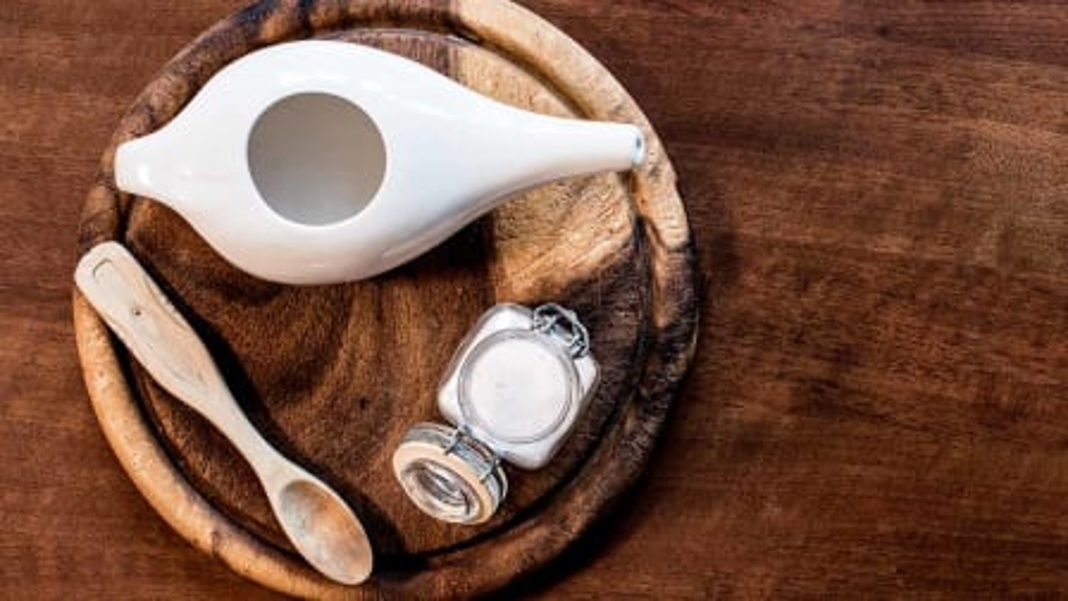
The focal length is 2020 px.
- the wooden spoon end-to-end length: 6.1 in
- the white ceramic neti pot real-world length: 7.0 in
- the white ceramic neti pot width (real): 3.1 in
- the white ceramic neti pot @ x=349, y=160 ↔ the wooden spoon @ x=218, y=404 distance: 3.9 in
